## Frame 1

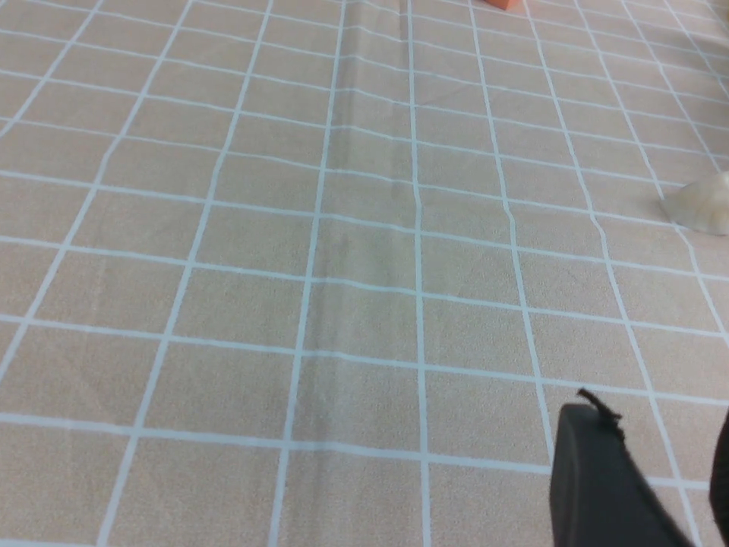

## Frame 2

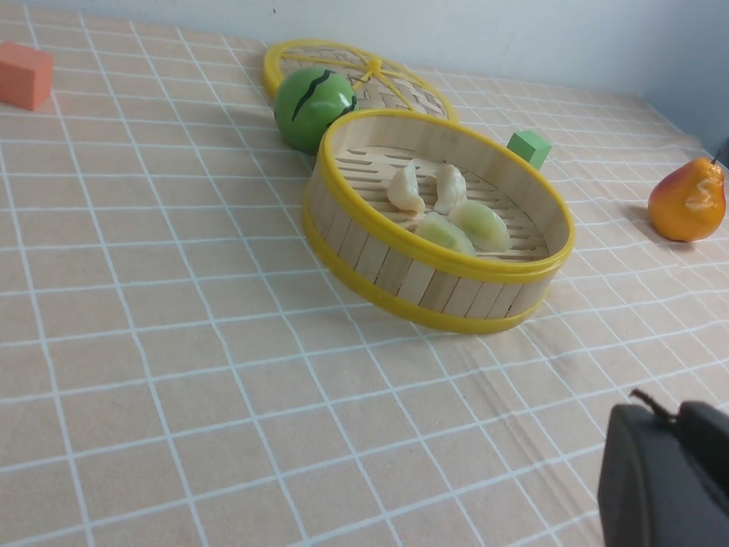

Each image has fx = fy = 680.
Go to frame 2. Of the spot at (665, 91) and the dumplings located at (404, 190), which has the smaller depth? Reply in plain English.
The dumplings located at (404, 190) sit closer.
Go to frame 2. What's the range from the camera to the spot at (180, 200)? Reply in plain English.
That's 55.5 cm.
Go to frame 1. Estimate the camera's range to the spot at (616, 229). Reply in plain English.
Roughly 37.3 cm from the viewpoint.
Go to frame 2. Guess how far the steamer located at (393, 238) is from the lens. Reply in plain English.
I'd say 48.7 cm.
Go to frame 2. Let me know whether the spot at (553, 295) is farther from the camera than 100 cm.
No.
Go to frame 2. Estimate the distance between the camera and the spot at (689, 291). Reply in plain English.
Roughly 73.8 cm.
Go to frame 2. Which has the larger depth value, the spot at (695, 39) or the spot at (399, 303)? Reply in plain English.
It's the spot at (695, 39).
